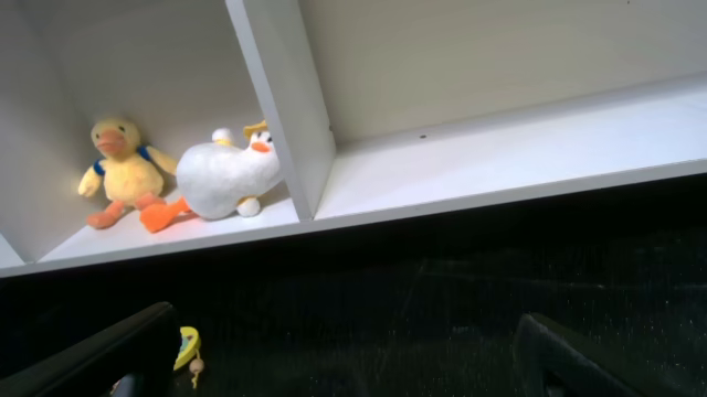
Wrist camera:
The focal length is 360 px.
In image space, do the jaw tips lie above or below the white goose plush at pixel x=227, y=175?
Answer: Below.
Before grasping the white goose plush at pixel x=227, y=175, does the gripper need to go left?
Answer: Yep.
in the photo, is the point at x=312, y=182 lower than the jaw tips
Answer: Nope.
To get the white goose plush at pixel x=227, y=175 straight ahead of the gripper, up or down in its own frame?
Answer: Down.
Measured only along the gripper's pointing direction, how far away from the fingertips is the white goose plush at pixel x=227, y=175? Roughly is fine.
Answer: 236 millimetres.
